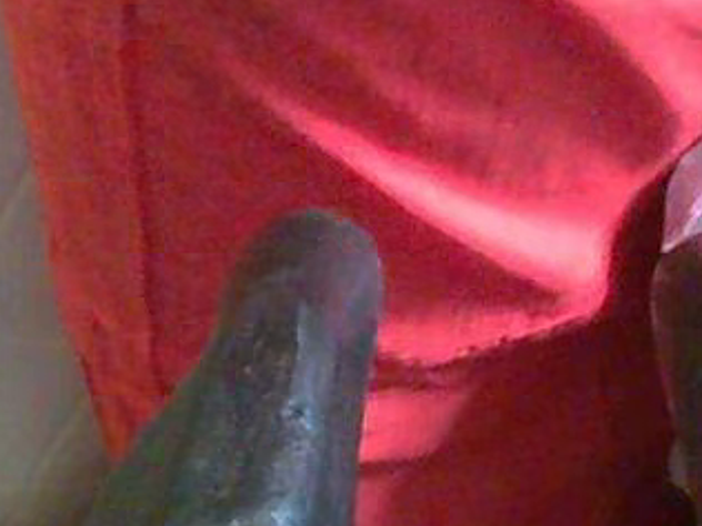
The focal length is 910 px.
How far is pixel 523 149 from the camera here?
30.9cm

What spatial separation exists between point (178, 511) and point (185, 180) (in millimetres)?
219

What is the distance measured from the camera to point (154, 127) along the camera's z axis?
25.5 centimetres

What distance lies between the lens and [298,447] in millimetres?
64

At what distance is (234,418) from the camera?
6.5cm

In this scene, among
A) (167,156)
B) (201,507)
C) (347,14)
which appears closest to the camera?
(201,507)

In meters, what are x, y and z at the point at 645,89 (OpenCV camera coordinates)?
(0.104, -0.061, 0.306)

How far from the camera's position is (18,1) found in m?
0.244

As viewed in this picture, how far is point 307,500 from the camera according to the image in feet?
0.204

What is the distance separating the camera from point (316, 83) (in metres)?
0.240

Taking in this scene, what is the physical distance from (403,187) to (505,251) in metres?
0.084

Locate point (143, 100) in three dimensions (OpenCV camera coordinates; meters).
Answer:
(-0.056, -0.044, 0.247)

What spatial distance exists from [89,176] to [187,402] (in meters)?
0.231

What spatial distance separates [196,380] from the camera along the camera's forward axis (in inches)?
2.80

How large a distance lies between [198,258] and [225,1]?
0.109 m

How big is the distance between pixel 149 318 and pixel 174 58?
0.429 feet

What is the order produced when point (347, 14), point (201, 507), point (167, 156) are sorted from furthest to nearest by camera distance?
point (167, 156) > point (347, 14) > point (201, 507)

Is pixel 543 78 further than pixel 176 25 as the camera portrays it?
Yes

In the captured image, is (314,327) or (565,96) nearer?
(314,327)

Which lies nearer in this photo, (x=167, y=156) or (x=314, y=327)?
(x=314, y=327)

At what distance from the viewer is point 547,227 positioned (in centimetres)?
37.5

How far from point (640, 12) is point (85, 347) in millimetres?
257

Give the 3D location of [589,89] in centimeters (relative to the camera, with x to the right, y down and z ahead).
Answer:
(7.9, -5.8, 28.9)
